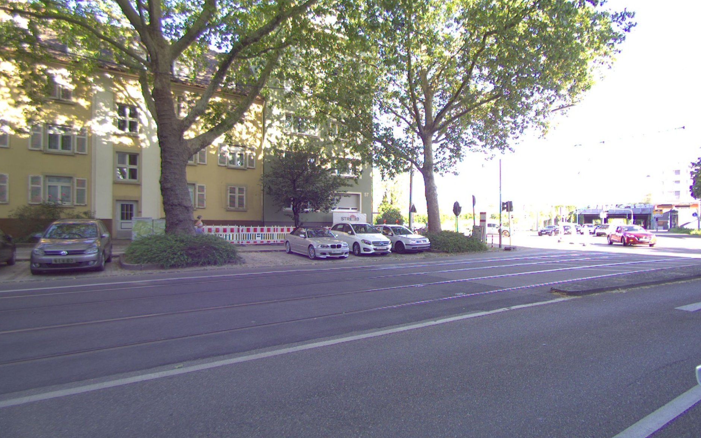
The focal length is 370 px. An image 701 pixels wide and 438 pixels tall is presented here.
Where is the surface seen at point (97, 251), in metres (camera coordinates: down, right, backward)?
(0.96, -7.86, -11.62)

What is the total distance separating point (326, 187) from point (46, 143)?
16.6 metres

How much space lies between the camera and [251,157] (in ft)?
90.9

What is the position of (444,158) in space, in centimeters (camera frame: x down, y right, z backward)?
(-411, 671, -2625)

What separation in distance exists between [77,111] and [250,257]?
1589cm

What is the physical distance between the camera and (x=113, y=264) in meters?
12.7

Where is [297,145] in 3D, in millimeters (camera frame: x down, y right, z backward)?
(-5261, -3964, -27863)

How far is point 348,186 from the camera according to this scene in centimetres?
3168

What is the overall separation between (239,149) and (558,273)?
2307 cm

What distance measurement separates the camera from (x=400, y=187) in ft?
210

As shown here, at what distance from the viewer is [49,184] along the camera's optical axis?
2173cm

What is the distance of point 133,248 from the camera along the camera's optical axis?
12990 mm

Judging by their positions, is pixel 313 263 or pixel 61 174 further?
pixel 61 174

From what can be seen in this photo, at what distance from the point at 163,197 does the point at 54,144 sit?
13442 mm

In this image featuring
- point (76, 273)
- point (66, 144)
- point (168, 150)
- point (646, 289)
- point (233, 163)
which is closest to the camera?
point (646, 289)

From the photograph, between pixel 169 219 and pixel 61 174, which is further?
pixel 61 174

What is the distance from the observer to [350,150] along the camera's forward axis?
25772 mm

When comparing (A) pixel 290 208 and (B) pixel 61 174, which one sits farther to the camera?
(A) pixel 290 208

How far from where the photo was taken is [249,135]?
27694mm

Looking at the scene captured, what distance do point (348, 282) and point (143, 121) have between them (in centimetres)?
2149

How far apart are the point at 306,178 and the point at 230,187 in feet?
20.0

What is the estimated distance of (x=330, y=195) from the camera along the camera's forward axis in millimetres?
27289

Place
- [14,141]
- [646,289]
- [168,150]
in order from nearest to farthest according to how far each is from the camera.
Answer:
[646,289]
[168,150]
[14,141]
